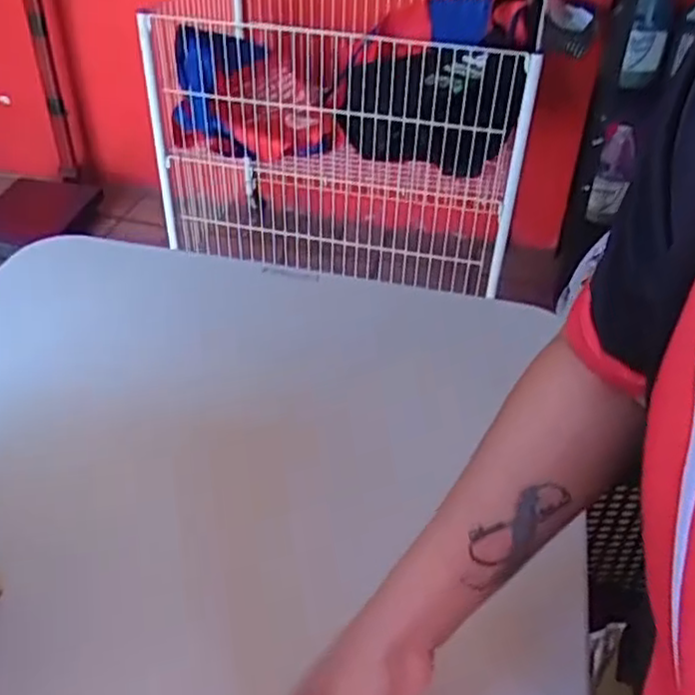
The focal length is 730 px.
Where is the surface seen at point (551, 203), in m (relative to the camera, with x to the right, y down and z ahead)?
(0.588, -0.415, 2.088)

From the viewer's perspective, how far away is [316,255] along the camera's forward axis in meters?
1.857

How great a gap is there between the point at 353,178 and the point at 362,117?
21.3 centimetres

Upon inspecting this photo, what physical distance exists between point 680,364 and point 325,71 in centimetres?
154.7

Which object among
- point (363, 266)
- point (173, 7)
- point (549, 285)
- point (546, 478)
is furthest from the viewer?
point (549, 285)

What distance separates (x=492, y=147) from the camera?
1.584m

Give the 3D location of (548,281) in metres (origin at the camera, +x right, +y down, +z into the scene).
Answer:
(0.615, -0.203, 2.216)

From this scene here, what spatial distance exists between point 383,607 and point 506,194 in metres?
1.331

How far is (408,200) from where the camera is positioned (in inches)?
71.61

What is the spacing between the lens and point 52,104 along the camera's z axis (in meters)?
2.337

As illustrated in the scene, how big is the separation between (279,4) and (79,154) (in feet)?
3.663

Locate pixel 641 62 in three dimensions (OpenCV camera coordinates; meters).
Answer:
(0.735, -0.713, 1.814)

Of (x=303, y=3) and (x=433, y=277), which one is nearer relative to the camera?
(x=433, y=277)

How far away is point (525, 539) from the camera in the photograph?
0.442 meters

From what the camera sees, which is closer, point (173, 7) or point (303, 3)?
point (173, 7)

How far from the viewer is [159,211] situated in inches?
94.12

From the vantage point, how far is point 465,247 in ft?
5.920

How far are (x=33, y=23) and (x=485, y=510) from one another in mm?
2171

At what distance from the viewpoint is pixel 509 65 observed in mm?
1508

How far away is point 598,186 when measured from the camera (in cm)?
199.2

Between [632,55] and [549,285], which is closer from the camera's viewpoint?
[632,55]

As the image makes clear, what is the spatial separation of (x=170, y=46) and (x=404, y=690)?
4.860 ft

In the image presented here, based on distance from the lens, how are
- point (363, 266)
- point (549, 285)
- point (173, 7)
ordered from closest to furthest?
point (173, 7) < point (363, 266) < point (549, 285)
